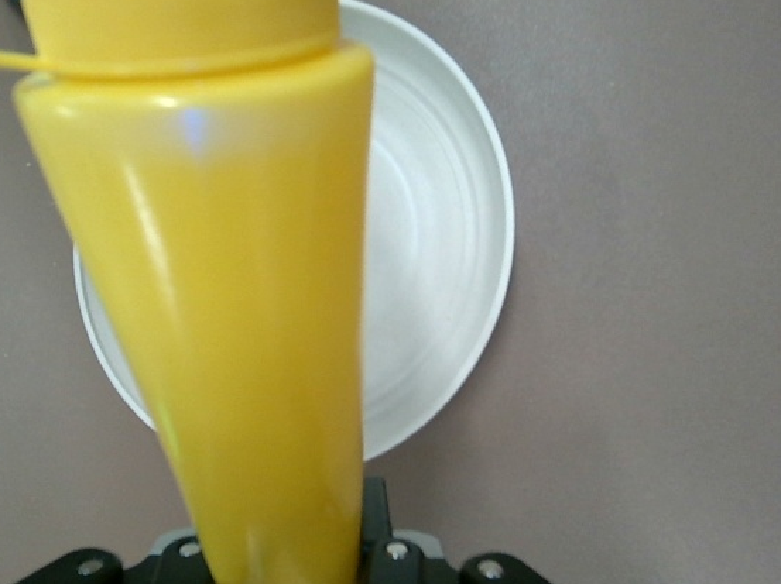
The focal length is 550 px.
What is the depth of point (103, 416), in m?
0.282
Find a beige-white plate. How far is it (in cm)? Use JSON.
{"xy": [448, 267], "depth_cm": 21.8}
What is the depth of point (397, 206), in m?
0.229
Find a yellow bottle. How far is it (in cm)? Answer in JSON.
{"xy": [246, 325], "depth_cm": 6.8}
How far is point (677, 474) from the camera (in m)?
0.199
